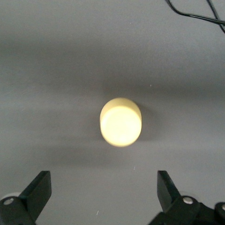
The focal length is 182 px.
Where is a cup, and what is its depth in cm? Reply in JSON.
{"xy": [121, 122], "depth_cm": 24.8}
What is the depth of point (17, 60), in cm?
33.2
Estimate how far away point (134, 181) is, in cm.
35.5
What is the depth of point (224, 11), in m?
0.312
